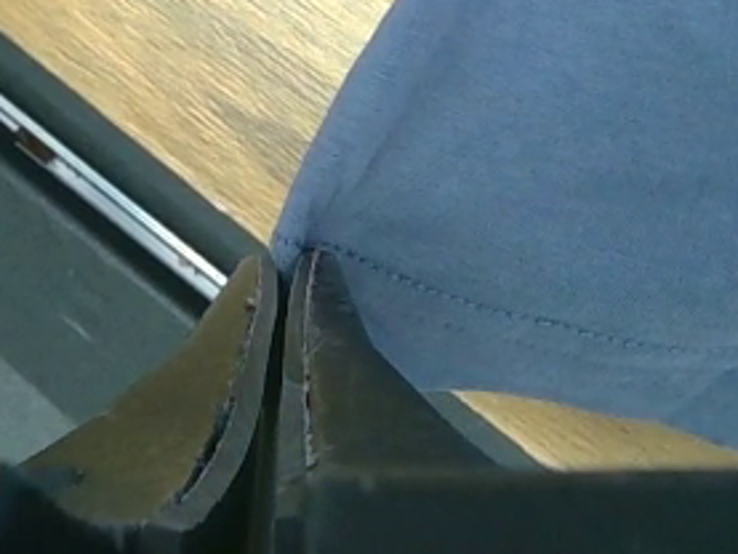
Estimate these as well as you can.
1. How far is it from the spot at [107, 169] over to the spot at [488, 201] (inches)? No need to be exact.
3
2. Please determine how far apart the spot at [81, 147] and the spot at [142, 38] are. Report lengths in inches. No need to be exact.
1
3. Say how much deeper the spot at [454, 38] sits than the spot at [59, 451]. Report lengths in inches. No need to be exact.
4
4. Which is farther away in this picture, the spot at [107, 169] or the spot at [488, 201]?
spot at [107, 169]
5. I'd like the distance from the camera to the spot at [81, 147]. Report lengths in inches. No need to be exact.
8
6. What depth does the camera see the spot at [627, 363] at (inches)? No need to be exact.
7
7. Calculate the distance from the spot at [59, 451] to the spot at [454, 38]. Report lengths in inches. No need to be exact.
4
8. Is the spot at [142, 38] at less than 11 in from the camera?
Yes.
